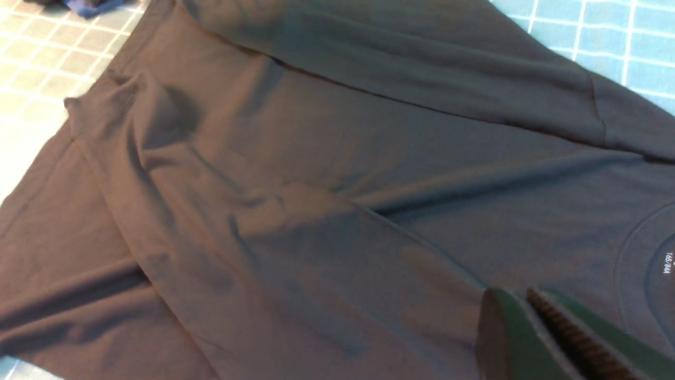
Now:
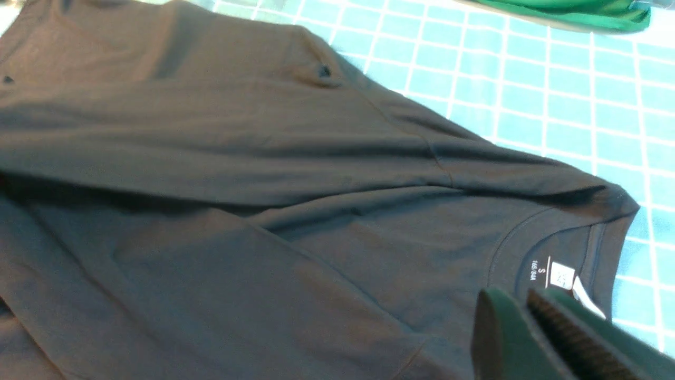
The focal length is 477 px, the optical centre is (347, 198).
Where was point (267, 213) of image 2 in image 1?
[377, 196]
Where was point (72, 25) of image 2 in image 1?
[195, 18]
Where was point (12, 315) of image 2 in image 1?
[150, 284]
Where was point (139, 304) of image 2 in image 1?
[259, 279]
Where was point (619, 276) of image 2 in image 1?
out of view
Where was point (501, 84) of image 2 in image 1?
[630, 58]
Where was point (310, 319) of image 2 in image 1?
[420, 302]
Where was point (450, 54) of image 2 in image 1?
[571, 28]
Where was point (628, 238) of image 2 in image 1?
out of view
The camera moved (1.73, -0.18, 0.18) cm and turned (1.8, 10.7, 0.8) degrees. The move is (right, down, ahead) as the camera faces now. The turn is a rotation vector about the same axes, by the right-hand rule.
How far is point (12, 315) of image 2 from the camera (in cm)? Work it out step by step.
Match in image 1: (150, 284)
Lens distortion: small
With the camera's turn undone = (150, 284) rotated by (-1.8, -10.7, -0.8) degrees = (35, 313)
Parallax in x = 35 − 12 = 23 px
Pixels from centre = 35 − 347 = -312 px
Depth = (focal length × move right − pixels from centre × move ahead) / parallax = (477 × 1.73 − (-312) × 0.18) / 23 = (825.21 − (-56.16)) / 23 = 881.37 / 23 = 38.3 cm
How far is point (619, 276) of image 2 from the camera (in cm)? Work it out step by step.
Match in image 1: out of view, so can't triangulate
Depth ≈ 42.9 cm
